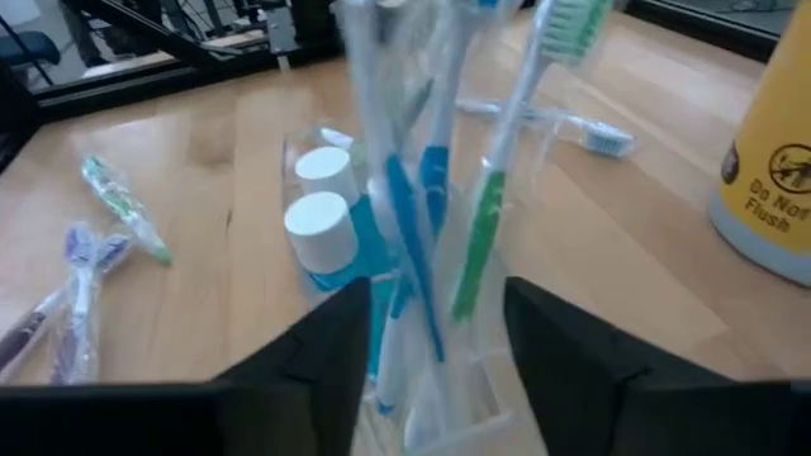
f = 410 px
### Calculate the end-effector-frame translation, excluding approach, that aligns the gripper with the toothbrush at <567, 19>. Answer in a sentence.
To center the toothbrush at <567, 19> on the tool axis, the gripper moves 1.3 inches to the right and 2.7 inches up.

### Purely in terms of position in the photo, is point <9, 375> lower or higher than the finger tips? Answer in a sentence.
Point <9, 375> is lower in the photo.

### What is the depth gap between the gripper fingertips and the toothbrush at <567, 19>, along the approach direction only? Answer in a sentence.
In the gripper's forward direction, the gap from the tips to the toothbrush at <567, 19> measures 1.0 inches.

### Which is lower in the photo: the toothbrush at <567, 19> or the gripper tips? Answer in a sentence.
In the photo, the gripper tips appear lower than the toothbrush at <567, 19>.

